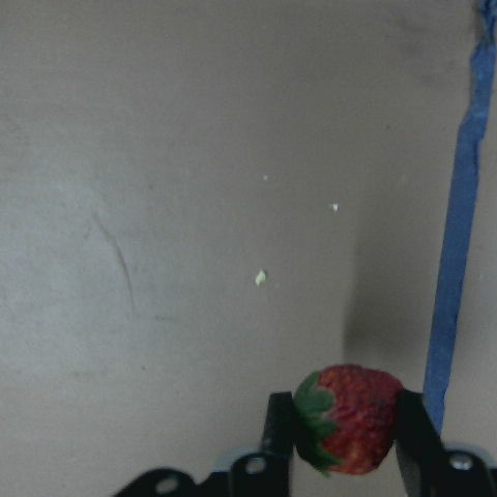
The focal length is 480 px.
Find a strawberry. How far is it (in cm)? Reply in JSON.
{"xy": [344, 401], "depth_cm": 14.3}
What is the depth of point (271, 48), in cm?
19.7
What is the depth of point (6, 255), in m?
0.21
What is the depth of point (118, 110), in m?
0.20
